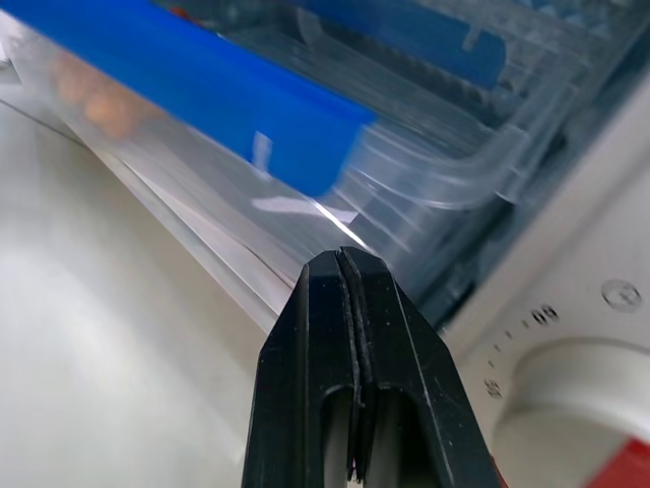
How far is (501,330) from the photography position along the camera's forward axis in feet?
0.352

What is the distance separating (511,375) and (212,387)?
0.394ft

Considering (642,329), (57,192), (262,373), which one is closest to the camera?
(262,373)

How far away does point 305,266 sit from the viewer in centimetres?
8.4

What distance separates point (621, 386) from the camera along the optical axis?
0.086 metres

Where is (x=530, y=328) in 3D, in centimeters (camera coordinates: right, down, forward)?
(5.4, 2.2, 10.2)

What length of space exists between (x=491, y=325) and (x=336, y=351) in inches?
2.53

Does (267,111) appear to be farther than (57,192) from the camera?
No

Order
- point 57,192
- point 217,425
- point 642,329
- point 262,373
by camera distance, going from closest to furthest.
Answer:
1. point 262,373
2. point 642,329
3. point 217,425
4. point 57,192

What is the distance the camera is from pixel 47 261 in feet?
0.666

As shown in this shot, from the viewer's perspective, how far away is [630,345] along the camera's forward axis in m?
0.087

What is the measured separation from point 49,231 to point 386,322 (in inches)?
8.58

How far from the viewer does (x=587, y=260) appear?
0.289 ft

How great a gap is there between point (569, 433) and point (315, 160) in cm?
8.8

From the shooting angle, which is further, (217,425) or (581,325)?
(217,425)

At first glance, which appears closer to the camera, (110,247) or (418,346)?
(418,346)

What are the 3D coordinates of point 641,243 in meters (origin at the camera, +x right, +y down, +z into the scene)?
(0.065, 0.000, 0.080)

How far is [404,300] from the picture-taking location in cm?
7.1

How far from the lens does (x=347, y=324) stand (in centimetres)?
6.6

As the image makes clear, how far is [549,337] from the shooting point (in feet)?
0.324

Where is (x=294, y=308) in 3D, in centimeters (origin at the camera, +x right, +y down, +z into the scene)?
(-0.5, 1.2, 7.4)

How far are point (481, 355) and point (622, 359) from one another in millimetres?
33

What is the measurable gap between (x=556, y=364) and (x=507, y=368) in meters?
0.014
